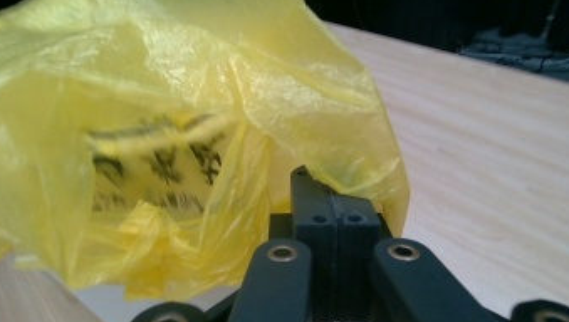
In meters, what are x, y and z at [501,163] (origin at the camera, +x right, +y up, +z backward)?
(0.183, -0.002, -0.304)

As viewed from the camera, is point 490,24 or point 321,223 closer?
point 321,223

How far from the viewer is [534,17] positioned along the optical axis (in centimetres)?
180.4

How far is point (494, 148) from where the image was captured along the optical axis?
319mm

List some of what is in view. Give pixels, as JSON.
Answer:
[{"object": "bag", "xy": [188, 123]}]

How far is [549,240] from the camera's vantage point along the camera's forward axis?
0.801ft

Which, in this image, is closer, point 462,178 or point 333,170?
point 333,170

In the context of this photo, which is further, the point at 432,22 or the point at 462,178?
the point at 432,22

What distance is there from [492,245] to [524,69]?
1.745 m

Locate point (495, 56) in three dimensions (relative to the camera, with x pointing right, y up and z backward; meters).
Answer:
(1.025, 0.508, -1.747)

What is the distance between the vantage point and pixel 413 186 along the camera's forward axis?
0.967 feet

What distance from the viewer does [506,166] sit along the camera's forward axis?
0.300 metres

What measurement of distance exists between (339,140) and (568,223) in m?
0.249

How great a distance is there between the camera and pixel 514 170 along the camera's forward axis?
0.297 metres

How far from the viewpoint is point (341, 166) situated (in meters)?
0.095

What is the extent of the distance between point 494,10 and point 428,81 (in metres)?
1.870

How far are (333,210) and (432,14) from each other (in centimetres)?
161.6

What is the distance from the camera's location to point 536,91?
1.247ft
